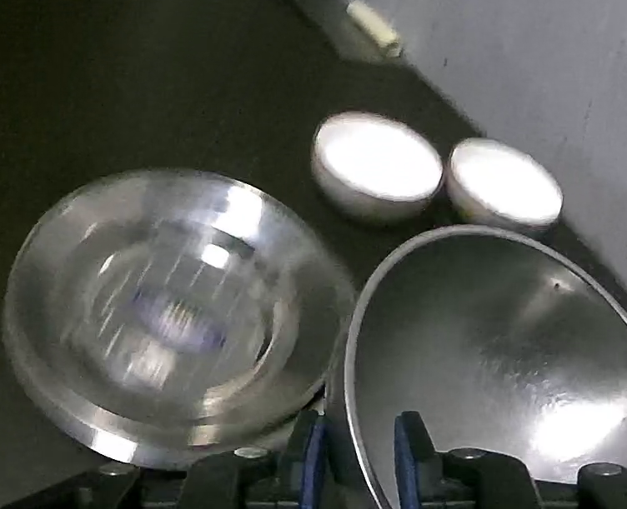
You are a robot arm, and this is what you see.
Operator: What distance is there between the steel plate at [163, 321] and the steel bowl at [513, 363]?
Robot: The 3D distance between the steel plate at [163, 321] and the steel bowl at [513, 363] comes to 173 mm.
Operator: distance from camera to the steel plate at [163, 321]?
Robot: From the lens, the steel plate at [163, 321] is about 301 mm away.
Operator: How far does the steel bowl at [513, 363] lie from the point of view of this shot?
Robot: Along the camera's viewing axis, the steel bowl at [513, 363] is 203 mm out.
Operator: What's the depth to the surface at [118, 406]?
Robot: The distance from the camera to the surface at [118, 406] is 245 mm.
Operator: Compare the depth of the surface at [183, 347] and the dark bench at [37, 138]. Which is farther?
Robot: Comparing the surface at [183, 347] with the dark bench at [37, 138], the object at greater depth is the dark bench at [37, 138].
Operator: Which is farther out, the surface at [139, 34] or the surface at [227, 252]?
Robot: Ranking the surface at [139, 34] and the surface at [227, 252] by depth, the farther comes out as the surface at [139, 34].
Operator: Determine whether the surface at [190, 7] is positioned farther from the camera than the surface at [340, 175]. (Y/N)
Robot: Y
